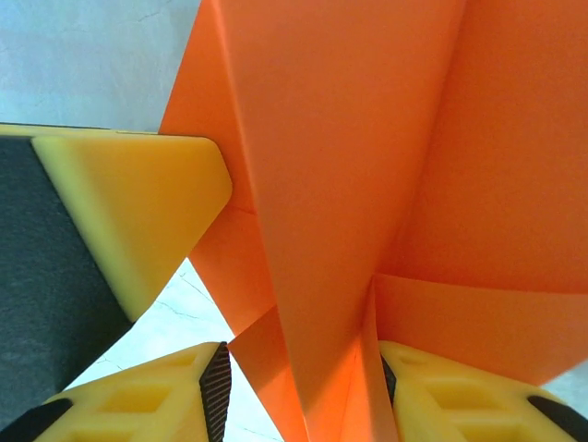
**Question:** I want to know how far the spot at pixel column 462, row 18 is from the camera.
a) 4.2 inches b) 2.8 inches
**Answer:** b

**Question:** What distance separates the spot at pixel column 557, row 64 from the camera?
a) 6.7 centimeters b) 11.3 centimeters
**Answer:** a

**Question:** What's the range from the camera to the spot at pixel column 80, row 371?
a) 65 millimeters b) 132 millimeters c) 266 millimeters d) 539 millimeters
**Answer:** a

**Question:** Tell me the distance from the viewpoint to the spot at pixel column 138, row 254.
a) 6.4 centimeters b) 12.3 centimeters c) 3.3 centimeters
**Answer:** a

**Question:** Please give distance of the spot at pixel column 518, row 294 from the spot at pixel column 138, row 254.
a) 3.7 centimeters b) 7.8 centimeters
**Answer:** b

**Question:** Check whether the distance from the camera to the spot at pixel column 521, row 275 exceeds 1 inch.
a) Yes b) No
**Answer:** a

